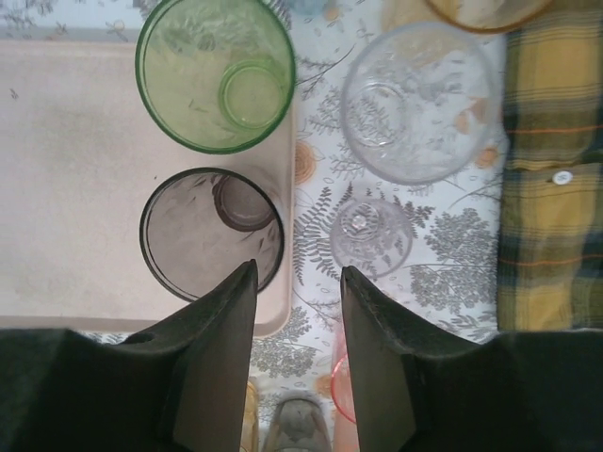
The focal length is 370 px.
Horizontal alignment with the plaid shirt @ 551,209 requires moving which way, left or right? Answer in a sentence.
The plaid shirt @ 551,209 is positioned to the gripper's right.
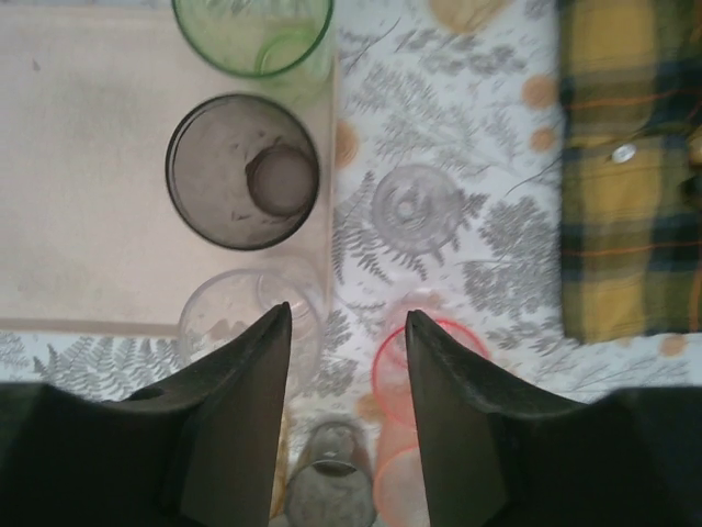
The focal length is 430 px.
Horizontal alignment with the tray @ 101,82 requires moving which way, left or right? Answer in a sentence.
The tray @ 101,82 is positioned to the gripper's left.
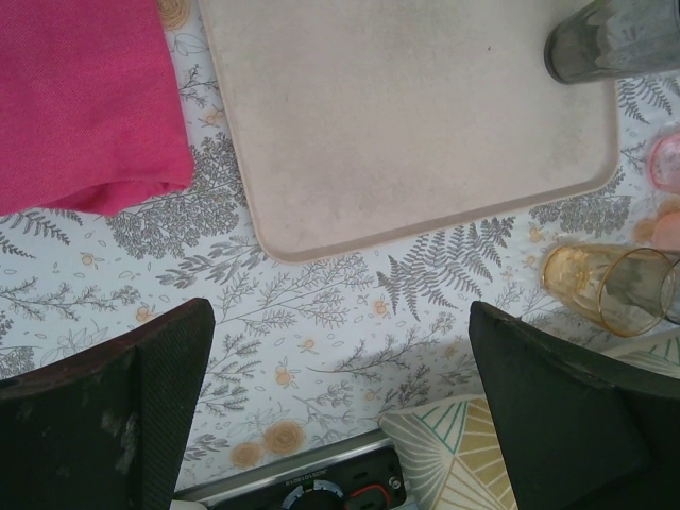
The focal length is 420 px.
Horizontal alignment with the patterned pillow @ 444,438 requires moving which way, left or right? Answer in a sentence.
The patterned pillow @ 444,438 is positioned to the gripper's right.
